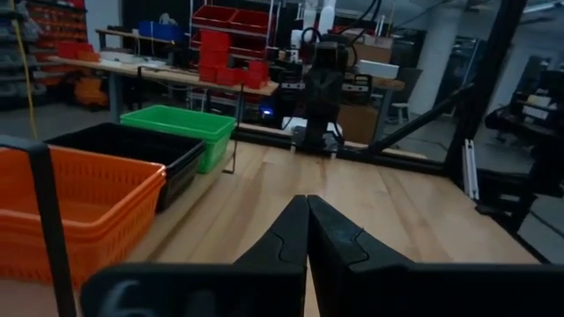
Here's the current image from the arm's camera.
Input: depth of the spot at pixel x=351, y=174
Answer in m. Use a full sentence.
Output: Relative to the camera, the spot at pixel x=351, y=174 sits at a depth of 0.665 m.
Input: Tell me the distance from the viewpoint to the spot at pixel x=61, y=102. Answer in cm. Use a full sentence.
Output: The distance between the lens and the spot at pixel x=61, y=102 is 366.9 cm.
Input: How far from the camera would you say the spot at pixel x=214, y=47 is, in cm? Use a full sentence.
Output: The spot at pixel x=214, y=47 is at a depth of 219.4 cm.
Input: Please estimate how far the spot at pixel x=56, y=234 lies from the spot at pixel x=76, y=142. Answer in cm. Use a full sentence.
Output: Measured point to point, the spot at pixel x=56, y=234 and the spot at pixel x=76, y=142 are 24.6 cm apart.
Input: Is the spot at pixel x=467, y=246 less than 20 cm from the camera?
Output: No.
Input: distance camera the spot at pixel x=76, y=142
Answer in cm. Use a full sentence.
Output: The z-distance from the camera to the spot at pixel x=76, y=142 is 36.3 cm.
